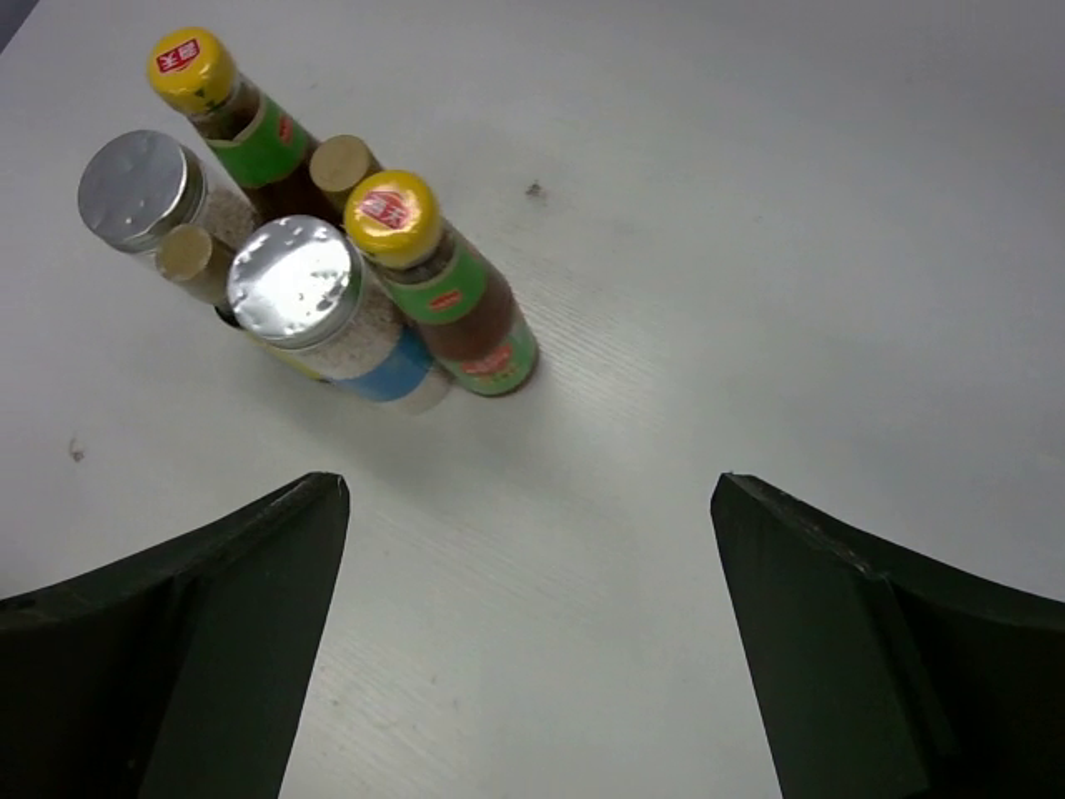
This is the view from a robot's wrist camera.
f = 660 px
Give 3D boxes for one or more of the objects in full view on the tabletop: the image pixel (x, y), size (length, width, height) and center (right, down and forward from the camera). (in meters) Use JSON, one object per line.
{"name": "yellow-capped sauce bottle", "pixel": [466, 313], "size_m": [0.043, 0.042, 0.188], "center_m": [-0.027, -0.039, 0.312]}

